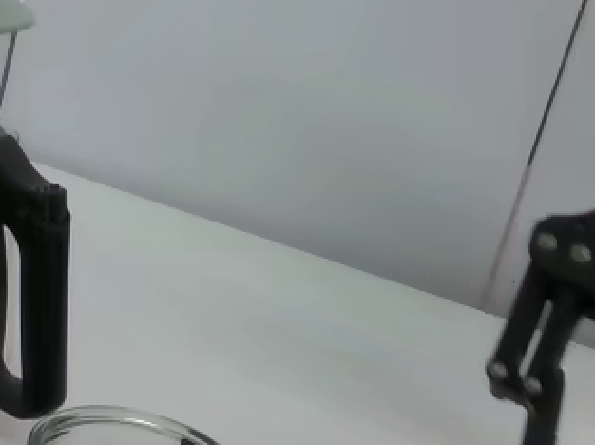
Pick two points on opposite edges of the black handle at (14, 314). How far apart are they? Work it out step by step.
True span ~ 10.7 cm
Edges: (14, 139), (14, 415)
Span in pixels = 415 - 139 = 276 px
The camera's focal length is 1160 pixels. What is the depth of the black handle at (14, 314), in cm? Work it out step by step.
Depth = focal length * true span / span in pixels = 1160 * 10.7 / 276 = 45.0 cm
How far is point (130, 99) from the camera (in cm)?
87.0
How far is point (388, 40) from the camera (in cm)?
81.7
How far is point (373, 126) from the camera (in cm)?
83.2
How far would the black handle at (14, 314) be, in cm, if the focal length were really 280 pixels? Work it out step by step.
Depth = focal length * true span / span in pixels = 280 * 10.7 / 276 = 10.9 cm
